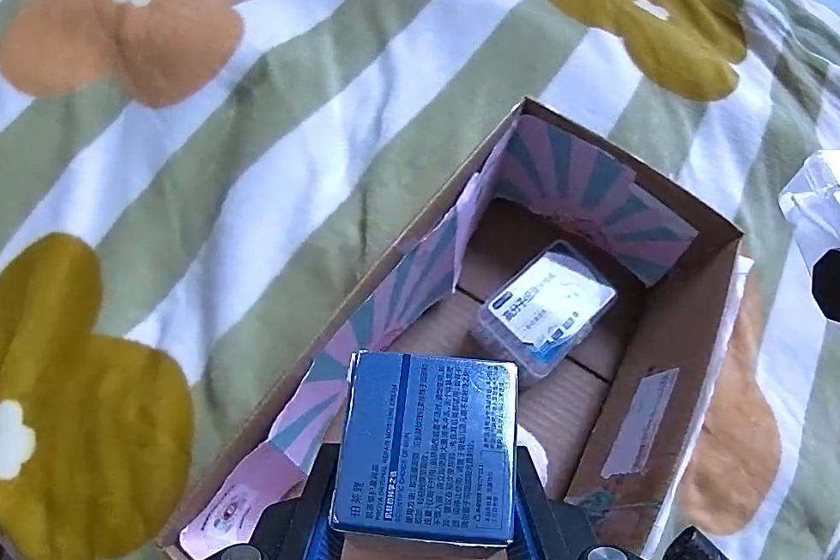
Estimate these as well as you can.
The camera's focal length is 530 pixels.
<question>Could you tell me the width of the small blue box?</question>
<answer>Around 3.3 cm, I'd say.</answer>
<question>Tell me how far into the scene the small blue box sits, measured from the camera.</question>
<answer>Its depth is about 9.7 cm.</answer>
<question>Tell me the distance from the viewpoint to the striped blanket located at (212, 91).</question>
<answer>Depth: 36.6 cm.</answer>
